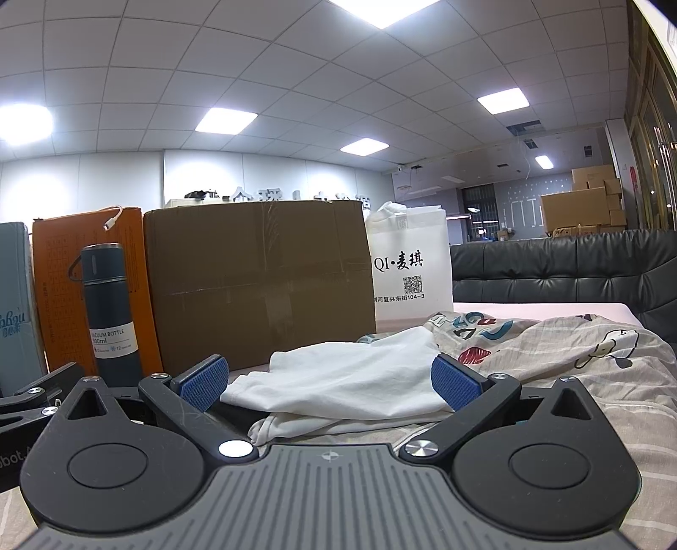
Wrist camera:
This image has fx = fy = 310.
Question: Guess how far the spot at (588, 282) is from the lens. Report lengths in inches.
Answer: about 42.9 in

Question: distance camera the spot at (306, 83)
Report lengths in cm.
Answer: about 265.3 cm

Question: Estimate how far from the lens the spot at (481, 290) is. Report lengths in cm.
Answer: about 162.4 cm

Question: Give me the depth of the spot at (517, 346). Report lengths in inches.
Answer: about 13.3 in

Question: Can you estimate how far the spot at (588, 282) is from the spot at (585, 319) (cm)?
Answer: about 117.0 cm

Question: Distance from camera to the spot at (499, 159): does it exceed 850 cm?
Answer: no

